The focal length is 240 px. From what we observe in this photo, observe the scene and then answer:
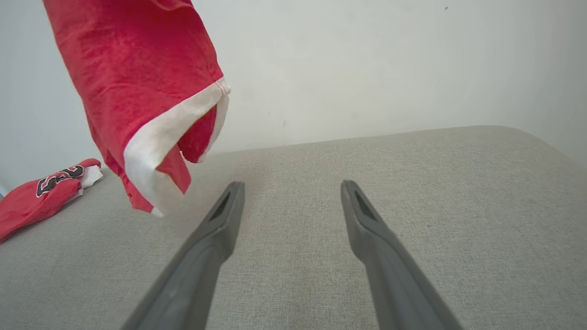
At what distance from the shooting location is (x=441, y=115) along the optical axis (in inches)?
22.14

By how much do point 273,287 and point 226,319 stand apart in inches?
1.92

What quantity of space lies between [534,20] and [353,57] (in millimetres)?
371

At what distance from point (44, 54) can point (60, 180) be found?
1.323 ft

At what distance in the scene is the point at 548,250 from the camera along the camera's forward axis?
21.0 centimetres

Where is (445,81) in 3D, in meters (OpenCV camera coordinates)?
(0.339, -0.188, 0.524)

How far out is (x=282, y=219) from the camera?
11.81 inches

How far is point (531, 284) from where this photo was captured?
19.0 cm

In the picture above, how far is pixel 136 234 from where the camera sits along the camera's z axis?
32.8 cm

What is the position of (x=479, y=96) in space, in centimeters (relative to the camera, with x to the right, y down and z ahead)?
(42.6, -15.6, 53.2)

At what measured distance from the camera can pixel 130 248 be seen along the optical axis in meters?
0.308

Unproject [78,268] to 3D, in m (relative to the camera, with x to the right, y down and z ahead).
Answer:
(-0.269, 0.130, 0.298)

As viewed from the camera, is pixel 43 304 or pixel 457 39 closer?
pixel 43 304

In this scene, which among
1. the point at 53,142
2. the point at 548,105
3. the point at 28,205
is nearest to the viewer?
the point at 28,205

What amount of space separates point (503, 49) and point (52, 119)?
3.839 ft

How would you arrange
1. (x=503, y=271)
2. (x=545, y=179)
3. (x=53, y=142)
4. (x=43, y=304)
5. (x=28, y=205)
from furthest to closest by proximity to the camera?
(x=53, y=142) > (x=28, y=205) > (x=545, y=179) > (x=43, y=304) > (x=503, y=271)

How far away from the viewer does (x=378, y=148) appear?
1.369 ft

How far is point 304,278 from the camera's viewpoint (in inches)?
9.23

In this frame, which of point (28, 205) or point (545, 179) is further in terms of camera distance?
point (28, 205)

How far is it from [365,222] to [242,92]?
560 mm

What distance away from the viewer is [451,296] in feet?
0.645

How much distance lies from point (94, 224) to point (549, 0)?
0.913 m
